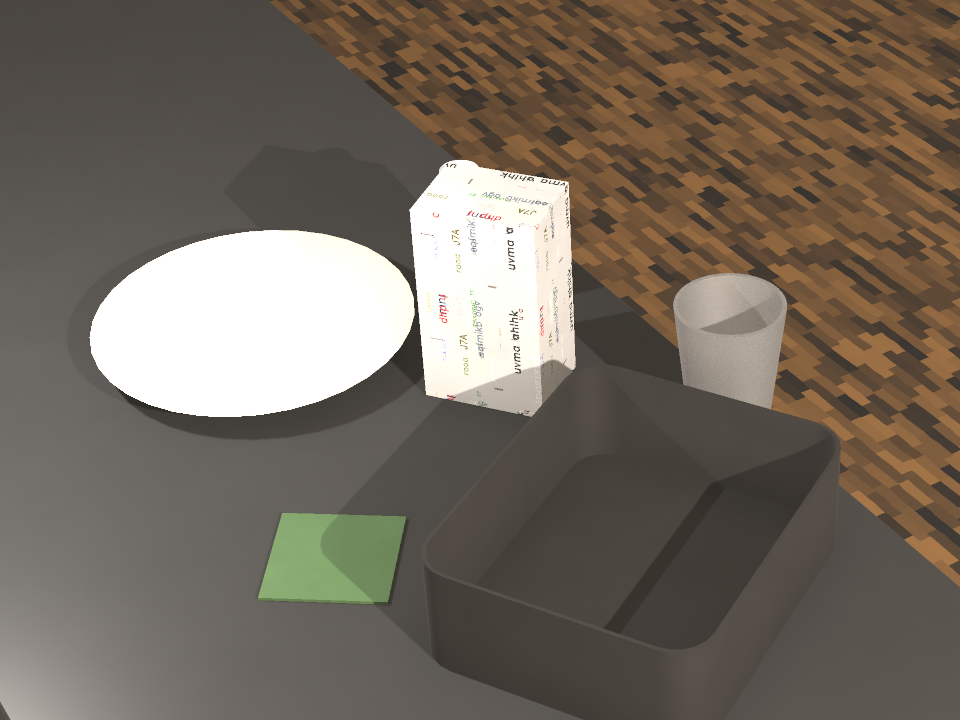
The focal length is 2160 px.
Prompt: Need depth of the tile near [333, 558] from the camera. Give it in feet.
Response: 4.7 ft

Prompt: Guess how far the plate near [252, 323] is from the lens. Give it in feet.
Response: 5.5 ft

Prompt: Tell me how far into the scene the box near [494, 287] sits, measured from the camera. Give it in feet.
Response: 4.9 ft

Prompt: distance from camera to the cup near [731, 355]? Give it in feet.
Response: 4.7 ft

Prompt: Camera distance of pixel [574, 231]? Give it in feet.
Response: 10.0 ft

